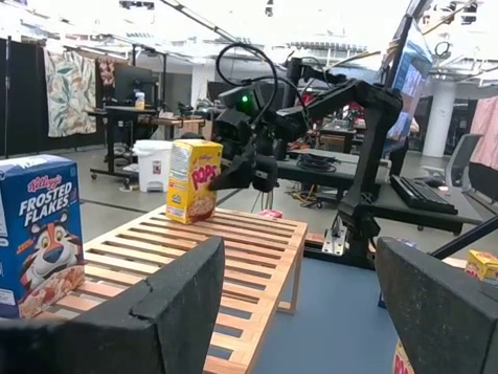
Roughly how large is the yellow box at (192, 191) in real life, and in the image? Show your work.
True size ≈ 12.8 cm
Edge pixels: (190, 223), (197, 139)
Apparent size = sqrt((197 - 190)^2 + (223 - 139)^2) = 84 px
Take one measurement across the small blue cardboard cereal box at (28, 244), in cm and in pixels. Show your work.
True size ≈ 12.8 cm
Edge pixels: (14, 158), (39, 312)
Apparent size = sqrt((39 - 14)^2 + (312 - 158)^2) = 156 px
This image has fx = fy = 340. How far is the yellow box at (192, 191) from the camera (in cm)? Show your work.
Depth = focal length * true size / apparent size = 340 * 12.8 / 84 = 51.8 cm
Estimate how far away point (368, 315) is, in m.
0.626
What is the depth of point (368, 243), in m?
0.826
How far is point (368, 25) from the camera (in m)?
4.925
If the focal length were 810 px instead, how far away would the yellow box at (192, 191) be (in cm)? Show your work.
Depth = focal length * true size / apparent size = 810 * 12.8 / 84 = 123.4 cm
